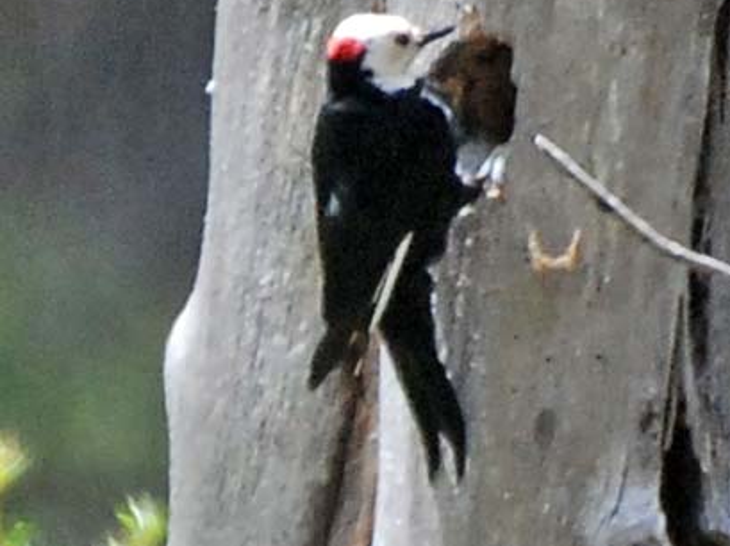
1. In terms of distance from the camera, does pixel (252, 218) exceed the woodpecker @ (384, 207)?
Yes
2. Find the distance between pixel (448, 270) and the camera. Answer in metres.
1.21 m
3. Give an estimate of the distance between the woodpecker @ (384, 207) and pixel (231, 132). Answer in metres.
0.21 m
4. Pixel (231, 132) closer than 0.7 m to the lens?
No
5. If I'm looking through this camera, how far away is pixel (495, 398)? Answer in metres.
1.21 m
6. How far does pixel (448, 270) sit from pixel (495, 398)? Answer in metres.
0.06 m
